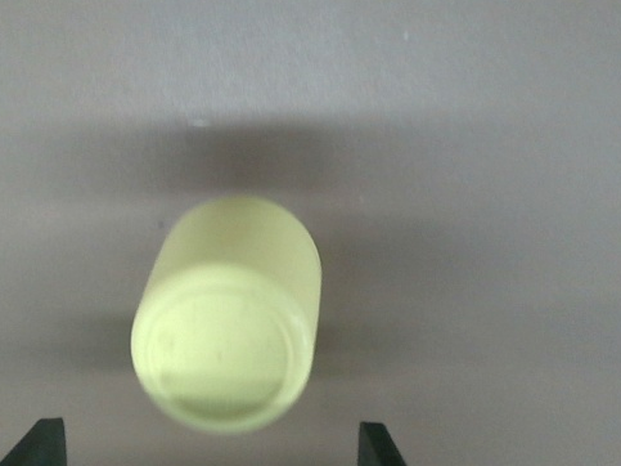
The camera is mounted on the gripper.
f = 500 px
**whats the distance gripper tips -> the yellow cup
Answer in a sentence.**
That's about 1.6 inches.

